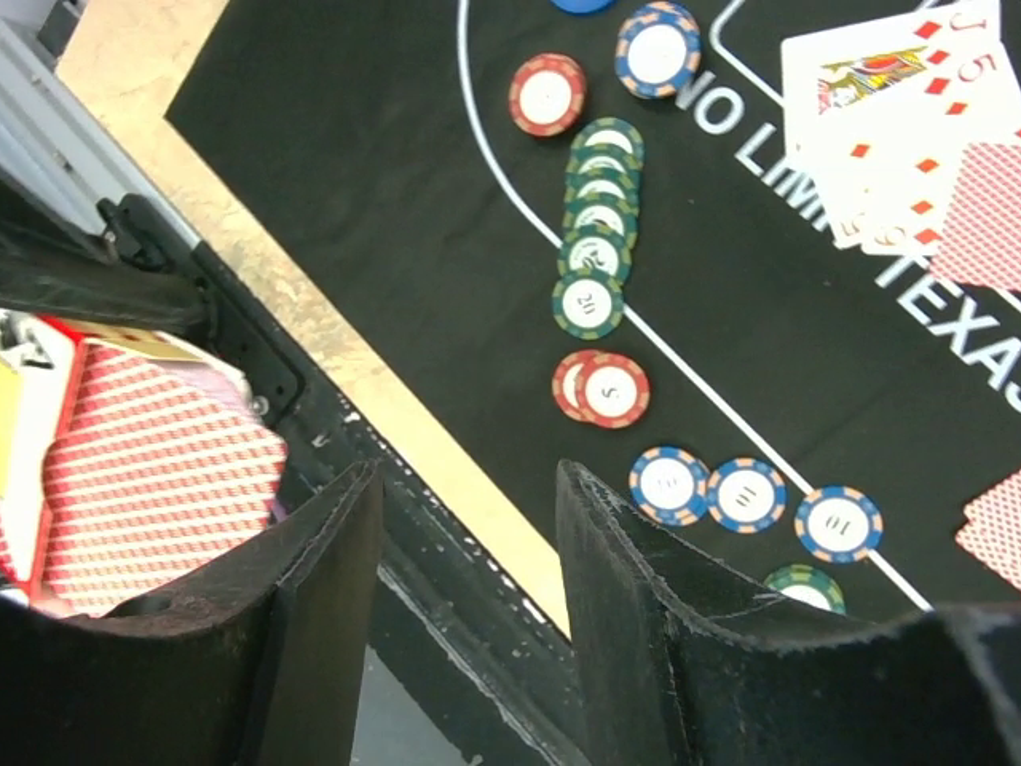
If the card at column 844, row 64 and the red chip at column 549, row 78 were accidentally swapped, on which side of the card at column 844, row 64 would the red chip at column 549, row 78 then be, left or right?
right
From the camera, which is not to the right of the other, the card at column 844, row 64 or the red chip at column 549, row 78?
the red chip
